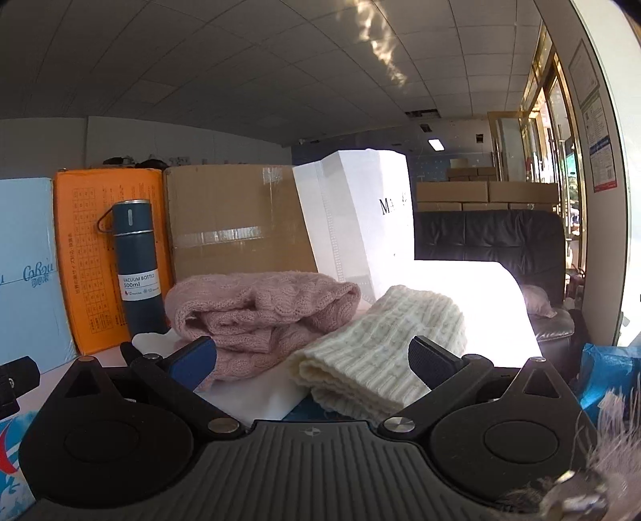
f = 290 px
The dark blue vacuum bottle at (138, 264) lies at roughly 15.2 in from the camera.
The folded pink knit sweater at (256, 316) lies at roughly 10.8 in from the camera.
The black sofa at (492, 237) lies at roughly 59.1 in from the camera.
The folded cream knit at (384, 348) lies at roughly 10.1 in from the camera.
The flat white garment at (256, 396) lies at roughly 9.7 in from the camera.
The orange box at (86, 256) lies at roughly 14.5 in from the camera.
